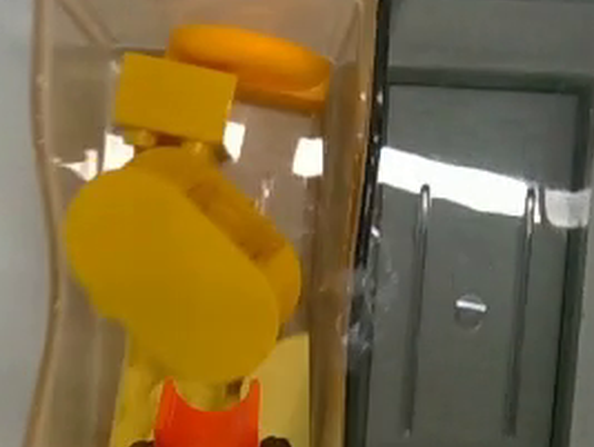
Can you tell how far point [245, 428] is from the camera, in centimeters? 13.8 centimetres
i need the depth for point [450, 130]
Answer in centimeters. 27.8 centimetres
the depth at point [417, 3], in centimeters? 22.1 centimetres
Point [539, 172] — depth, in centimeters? 27.8 centimetres
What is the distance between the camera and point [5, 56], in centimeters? 27.6 centimetres
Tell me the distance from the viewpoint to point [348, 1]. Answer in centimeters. 21.7 centimetres
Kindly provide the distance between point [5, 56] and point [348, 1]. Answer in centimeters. 11.8 centimetres
